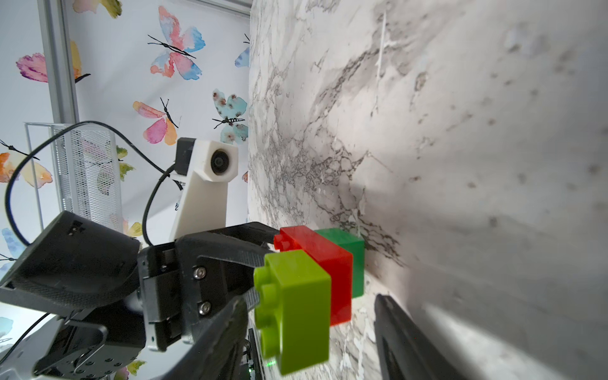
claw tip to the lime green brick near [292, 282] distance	0.03 m
